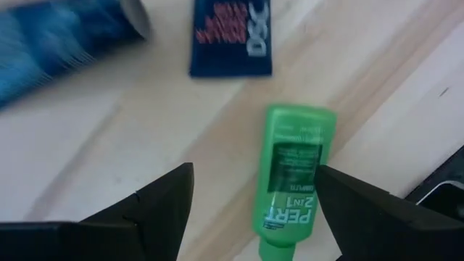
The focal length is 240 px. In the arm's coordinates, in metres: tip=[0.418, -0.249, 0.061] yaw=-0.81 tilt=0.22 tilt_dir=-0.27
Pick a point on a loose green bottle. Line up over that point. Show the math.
Loose green bottle: at (289, 172)
Where the gripper would land: (237, 148)
Gap right in the image ~ 0.024 m
Gap up in the image ~ -0.008 m
Image right, in the arm's axes = (cos(yaw), sin(yaw)) = (cos(-0.81), sin(-0.81)) = (0.689, -0.724)
Image up, in the arm's axes = (-sin(yaw), cos(yaw)) = (0.724, 0.689)
Move = gap right * image right + gap up * image up = 0.024 * (0.689, -0.724) + (-0.008) * (0.724, 0.689) = (0.011, -0.023) m
Goal = tip + move = (0.418, -0.249) + (0.011, -0.023) = (0.429, -0.272) m
Distance to move = sqrt(0.011**2 + (-0.023)**2) = 0.025 m
Lined up to begin with (within 0.02 m)? 0.025 >= 0.02, so no
